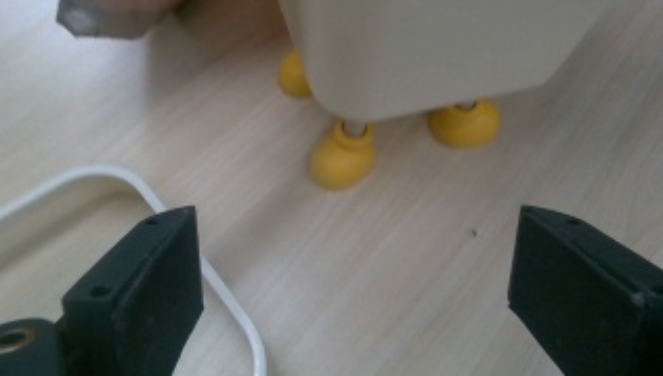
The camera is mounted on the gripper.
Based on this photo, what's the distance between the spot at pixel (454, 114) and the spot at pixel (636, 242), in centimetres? 13.8 centimetres.
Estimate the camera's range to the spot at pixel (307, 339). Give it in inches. 9.6 inches.
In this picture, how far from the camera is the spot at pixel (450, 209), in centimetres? 29.2 centimetres.
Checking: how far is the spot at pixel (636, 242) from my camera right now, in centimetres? 28.8 centimetres.
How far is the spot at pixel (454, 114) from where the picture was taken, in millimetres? 305 millimetres.
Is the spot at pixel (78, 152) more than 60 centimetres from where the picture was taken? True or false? False.
